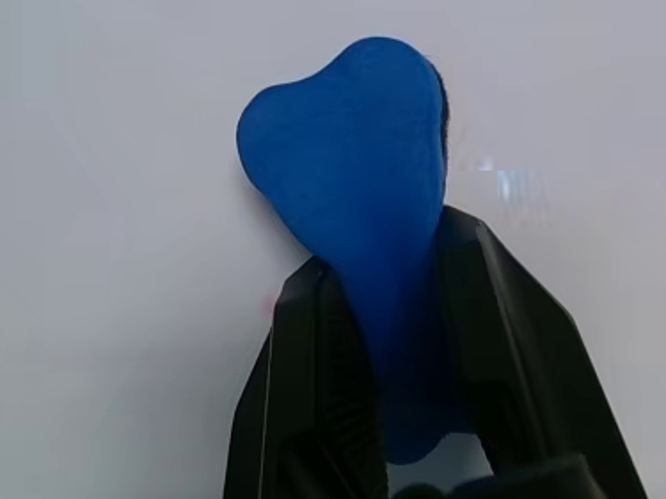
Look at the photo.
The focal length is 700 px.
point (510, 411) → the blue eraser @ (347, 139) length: 59 mm.
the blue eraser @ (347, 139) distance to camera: 125 mm.
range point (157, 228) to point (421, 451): 93 mm.
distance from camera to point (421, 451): 136 mm.
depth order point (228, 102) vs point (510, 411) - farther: Point (228, 102).
